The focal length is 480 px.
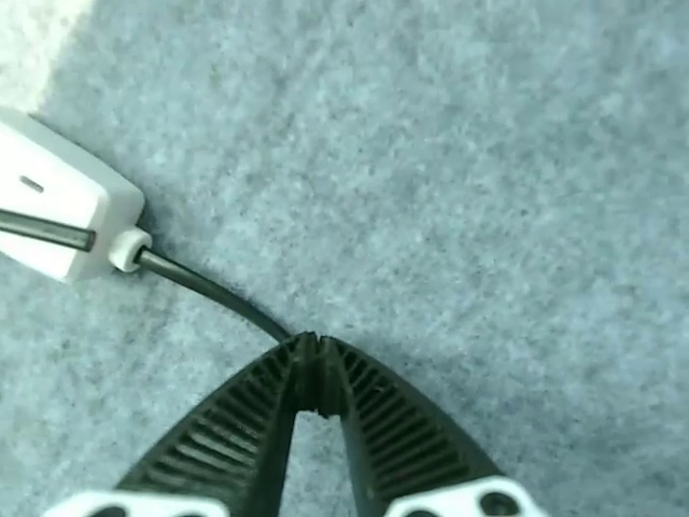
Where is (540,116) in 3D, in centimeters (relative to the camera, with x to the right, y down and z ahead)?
(4.3, -3.4, 11.5)

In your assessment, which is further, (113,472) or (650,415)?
(113,472)

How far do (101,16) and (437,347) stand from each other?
0.420 ft

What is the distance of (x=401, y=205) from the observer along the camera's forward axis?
0.123 meters

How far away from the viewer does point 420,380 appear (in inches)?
4.99

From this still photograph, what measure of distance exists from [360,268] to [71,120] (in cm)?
9.3

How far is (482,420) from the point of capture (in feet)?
0.409

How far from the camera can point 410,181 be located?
0.401 ft

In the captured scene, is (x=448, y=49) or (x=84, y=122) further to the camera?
(x=84, y=122)

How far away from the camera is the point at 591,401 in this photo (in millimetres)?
119

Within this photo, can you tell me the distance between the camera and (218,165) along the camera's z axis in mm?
131

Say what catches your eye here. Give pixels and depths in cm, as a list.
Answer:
- white outlet socket (59, 210): 12.1 cm

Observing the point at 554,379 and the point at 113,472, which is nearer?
the point at 554,379

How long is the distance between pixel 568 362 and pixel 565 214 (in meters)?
0.036

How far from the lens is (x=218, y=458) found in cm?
8.5

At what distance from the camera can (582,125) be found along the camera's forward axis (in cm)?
11.4

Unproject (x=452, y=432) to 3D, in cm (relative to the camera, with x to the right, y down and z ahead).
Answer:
(1.8, 3.2, 9.0)

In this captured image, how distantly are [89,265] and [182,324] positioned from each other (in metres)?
0.029
